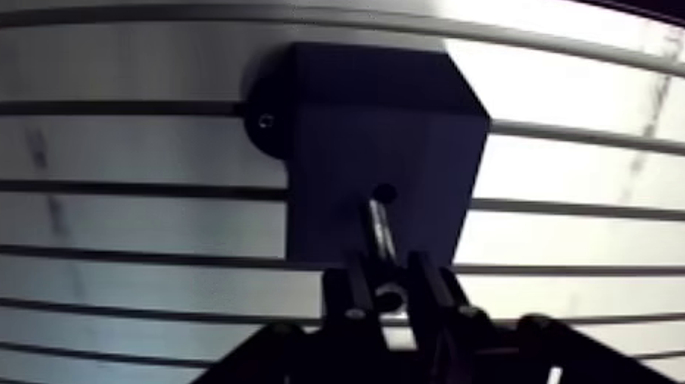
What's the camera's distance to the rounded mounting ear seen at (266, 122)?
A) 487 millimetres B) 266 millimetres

B

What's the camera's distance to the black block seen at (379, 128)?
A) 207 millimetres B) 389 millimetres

A

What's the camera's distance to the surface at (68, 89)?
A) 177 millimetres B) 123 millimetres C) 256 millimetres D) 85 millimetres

C

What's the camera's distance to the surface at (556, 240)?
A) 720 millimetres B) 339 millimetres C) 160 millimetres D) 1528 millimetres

B

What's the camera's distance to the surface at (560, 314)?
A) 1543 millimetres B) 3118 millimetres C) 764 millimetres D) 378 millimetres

D

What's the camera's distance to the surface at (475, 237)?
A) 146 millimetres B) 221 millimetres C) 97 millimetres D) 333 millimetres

D

